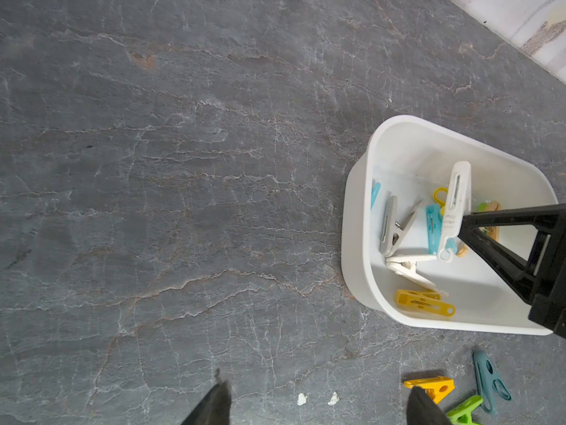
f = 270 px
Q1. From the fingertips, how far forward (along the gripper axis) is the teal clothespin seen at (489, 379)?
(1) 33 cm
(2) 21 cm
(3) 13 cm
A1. 3

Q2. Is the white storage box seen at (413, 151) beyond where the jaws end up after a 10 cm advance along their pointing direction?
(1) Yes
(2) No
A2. 1

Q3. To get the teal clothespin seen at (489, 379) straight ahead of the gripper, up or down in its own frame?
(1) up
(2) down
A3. 2

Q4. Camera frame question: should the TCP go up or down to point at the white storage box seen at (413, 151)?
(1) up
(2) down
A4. 1

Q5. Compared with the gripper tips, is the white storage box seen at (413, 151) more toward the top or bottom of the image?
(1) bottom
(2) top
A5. 2

